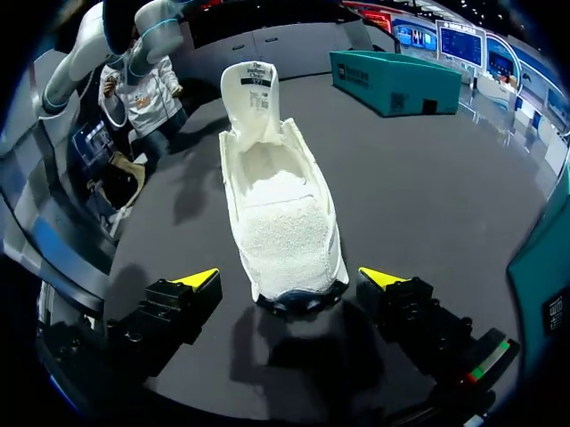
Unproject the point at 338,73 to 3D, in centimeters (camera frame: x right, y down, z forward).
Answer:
(16.8, -44.4, 51.0)

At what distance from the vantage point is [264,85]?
154mm

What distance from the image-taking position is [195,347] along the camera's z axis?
139 mm

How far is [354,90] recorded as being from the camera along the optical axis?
458 mm

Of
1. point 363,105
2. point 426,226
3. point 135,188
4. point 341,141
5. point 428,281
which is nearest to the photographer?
point 428,281

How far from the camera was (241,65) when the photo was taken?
0.467 ft

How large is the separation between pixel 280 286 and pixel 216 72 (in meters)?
2.64

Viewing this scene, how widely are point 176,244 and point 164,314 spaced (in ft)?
0.71

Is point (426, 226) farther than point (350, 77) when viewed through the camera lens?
No

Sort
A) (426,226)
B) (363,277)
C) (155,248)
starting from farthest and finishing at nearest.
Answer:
(155,248) > (426,226) > (363,277)

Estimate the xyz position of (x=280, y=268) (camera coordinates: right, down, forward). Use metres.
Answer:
(-0.004, 0.034, 0.098)

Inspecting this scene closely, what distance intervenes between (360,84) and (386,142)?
24.4cm

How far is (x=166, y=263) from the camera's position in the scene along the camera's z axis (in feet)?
0.71

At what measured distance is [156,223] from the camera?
10.80 inches

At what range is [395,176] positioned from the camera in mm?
240

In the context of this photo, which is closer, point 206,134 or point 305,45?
point 206,134

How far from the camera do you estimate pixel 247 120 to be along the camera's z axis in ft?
0.55

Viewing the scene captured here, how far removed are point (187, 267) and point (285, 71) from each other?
8.487 feet

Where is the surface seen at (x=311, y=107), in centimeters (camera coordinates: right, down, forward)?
(6.0, -26.4, 46.1)

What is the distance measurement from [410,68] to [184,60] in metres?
2.59

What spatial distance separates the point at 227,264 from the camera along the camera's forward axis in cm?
20.2

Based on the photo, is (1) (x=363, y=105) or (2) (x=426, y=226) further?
(1) (x=363, y=105)

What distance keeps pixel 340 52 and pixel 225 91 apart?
0.51 m
